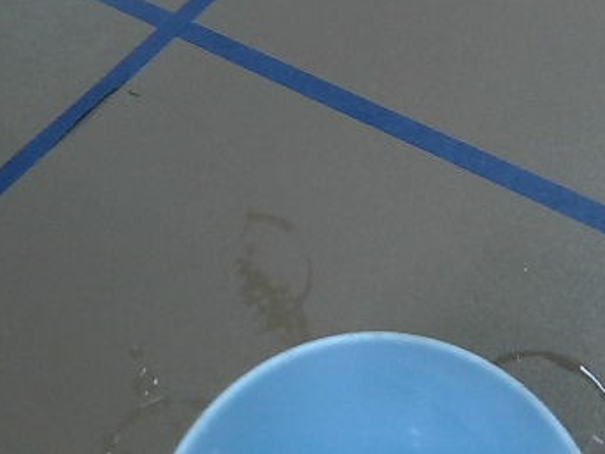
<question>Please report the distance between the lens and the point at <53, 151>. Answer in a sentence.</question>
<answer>The point at <53, 151> is at a depth of 302 millimetres.</answer>
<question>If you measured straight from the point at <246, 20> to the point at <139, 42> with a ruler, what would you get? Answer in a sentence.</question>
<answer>The real-world distance between the point at <246, 20> and the point at <139, 42> is approximately 45 millimetres.</answer>
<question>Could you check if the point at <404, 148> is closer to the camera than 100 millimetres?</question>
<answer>no</answer>
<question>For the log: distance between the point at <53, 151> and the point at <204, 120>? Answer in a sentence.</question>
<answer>Taking depth into account, the point at <53, 151> and the point at <204, 120> are 57 millimetres apart.</answer>
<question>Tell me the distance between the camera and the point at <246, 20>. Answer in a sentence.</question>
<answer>The distance from the camera to the point at <246, 20> is 329 millimetres.</answer>
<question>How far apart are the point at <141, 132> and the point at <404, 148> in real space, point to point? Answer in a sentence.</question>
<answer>Taking depth into account, the point at <141, 132> and the point at <404, 148> are 98 millimetres apart.</answer>
